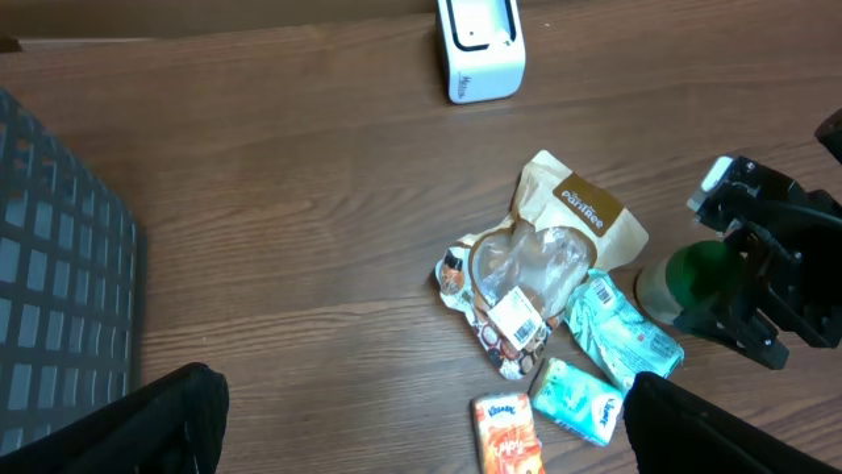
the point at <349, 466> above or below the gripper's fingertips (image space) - Below.
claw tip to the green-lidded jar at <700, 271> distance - 37 centimeters.
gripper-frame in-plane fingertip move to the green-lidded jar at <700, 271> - Right: 25 centimeters, down: 12 centimeters.
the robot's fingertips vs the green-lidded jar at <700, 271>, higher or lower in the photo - Lower.
